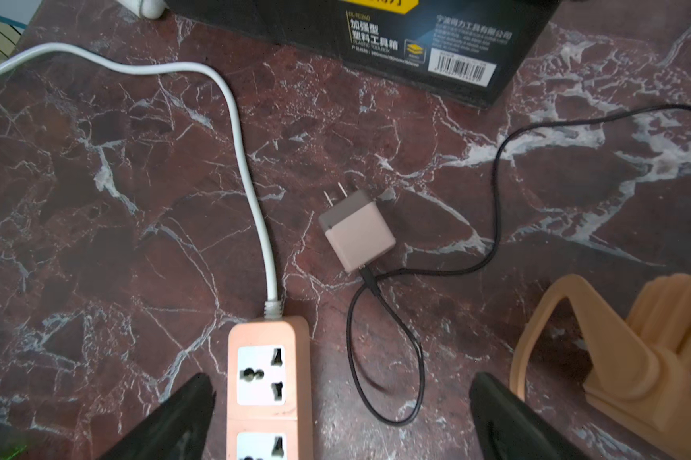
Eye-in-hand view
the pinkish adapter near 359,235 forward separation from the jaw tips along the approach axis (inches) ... 4.2
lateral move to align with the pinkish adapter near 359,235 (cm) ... 1.1 to the right
